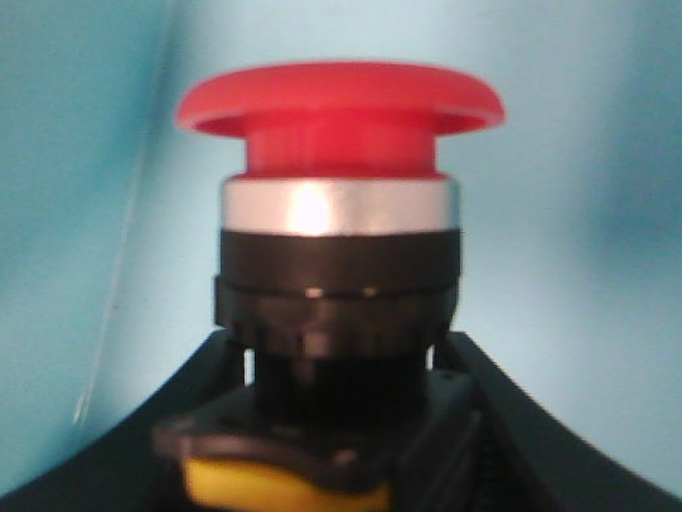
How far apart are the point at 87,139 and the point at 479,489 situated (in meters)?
0.158

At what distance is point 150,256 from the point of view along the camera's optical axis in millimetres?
224

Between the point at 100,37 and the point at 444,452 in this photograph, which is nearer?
the point at 444,452

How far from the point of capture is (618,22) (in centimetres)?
21.8

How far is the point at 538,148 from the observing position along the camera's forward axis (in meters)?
0.220

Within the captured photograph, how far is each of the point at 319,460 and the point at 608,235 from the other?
18.6 cm

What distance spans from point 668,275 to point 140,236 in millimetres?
187

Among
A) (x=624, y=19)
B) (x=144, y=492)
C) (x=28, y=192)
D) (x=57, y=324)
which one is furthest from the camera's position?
(x=624, y=19)

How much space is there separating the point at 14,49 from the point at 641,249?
20.3 centimetres

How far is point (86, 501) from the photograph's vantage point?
0.209ft

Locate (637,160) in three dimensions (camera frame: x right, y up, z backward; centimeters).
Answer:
(10.4, 3.3, -21.9)

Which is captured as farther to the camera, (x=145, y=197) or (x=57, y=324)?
(x=145, y=197)

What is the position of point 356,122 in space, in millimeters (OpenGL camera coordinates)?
(2, 16, -76)

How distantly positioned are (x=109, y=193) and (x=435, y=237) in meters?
0.159

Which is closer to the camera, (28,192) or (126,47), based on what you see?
(28,192)

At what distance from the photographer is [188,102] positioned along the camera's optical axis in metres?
0.082

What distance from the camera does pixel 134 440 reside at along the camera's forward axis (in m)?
0.077

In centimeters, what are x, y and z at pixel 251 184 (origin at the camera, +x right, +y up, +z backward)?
(-1.2, 0.9, -8.0)

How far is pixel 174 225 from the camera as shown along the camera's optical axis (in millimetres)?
224

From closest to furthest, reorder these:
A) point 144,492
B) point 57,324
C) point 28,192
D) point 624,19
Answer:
point 144,492, point 28,192, point 57,324, point 624,19

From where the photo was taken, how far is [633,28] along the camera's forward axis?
0.218 m

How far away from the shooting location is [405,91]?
73mm

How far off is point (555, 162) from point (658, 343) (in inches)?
2.85
